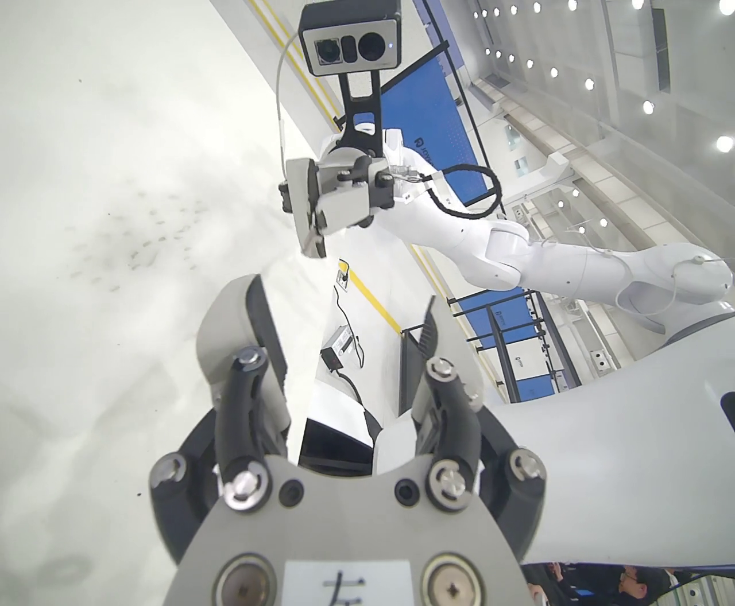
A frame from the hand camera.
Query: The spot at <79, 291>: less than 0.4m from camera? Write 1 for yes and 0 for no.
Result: 1
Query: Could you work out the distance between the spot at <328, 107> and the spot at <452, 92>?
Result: 1.14m
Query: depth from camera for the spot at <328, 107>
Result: 2.58m
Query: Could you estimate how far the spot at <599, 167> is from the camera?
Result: 4.81m
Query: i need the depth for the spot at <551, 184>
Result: 5.19m
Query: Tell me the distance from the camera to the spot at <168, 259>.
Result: 0.23m
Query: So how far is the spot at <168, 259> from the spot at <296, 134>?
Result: 0.41m
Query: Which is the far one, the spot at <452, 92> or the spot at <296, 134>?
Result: the spot at <452, 92>
